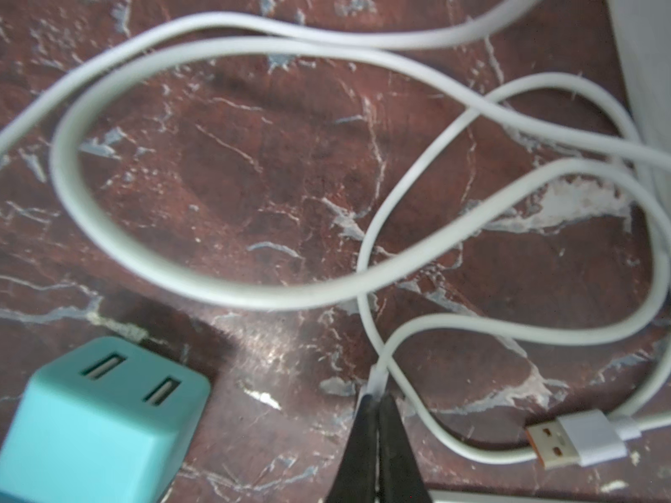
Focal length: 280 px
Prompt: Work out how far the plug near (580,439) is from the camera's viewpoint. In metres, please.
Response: About 0.099 metres.

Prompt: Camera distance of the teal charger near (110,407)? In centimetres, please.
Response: 7.6 centimetres, roughly.

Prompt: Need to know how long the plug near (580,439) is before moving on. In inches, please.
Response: I'd say 1.4 inches.

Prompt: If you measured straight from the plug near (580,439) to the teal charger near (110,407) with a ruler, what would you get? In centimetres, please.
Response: roughly 14.7 centimetres

